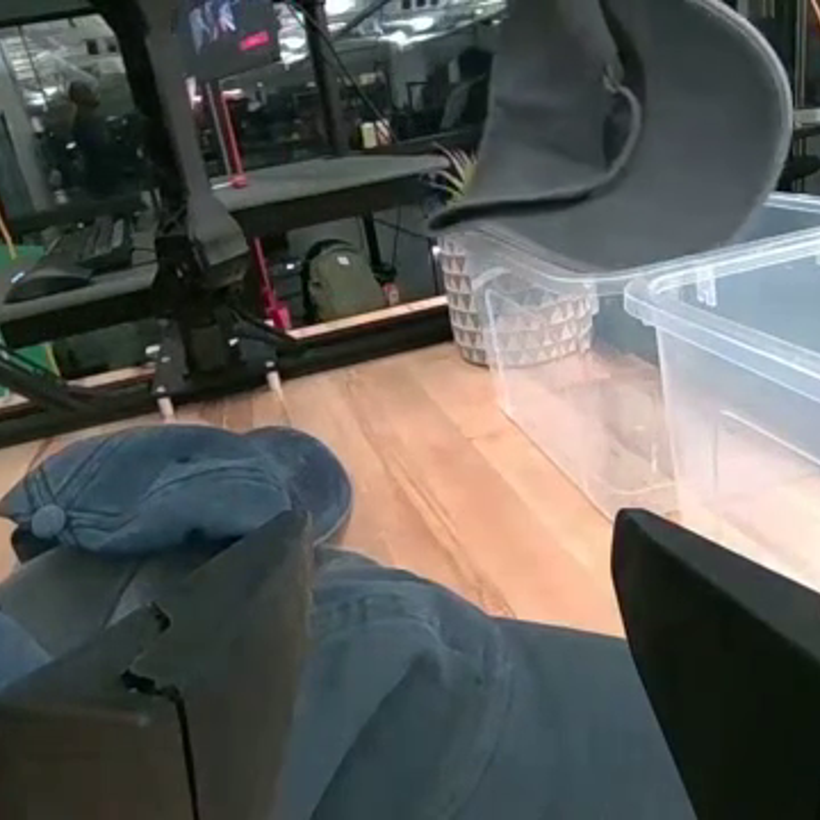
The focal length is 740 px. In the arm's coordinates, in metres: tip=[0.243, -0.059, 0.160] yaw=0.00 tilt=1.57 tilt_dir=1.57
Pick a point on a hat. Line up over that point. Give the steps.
Hat: at (636, 135)
Spot straight below the gripper: below the image
Error right in the image: about 0.133 m
Error up in the image: about 0.363 m
Image right, in the arm's axes = (cos(yaw), sin(yaw)) = (cos(0.00), sin(0.00)) = (1.000, 0.000)
Image up, in the arm's axes = (-sin(yaw), cos(yaw)) = (0.000, 1.000)
Move = error right * image right + error up * image up = 0.133 * (1.000, 0.000) + 0.363 * (0.000, 1.000) = (0.133, 0.363) m
Target = tip + move = (0.243, -0.059) + (0.133, 0.363) = (0.376, 0.304) m
Distance to move = sqrt(0.133^2 + 0.363^2) = 0.387 m
Lined up before moving (within 0.02 m)? 0.387 >= 0.02, so no
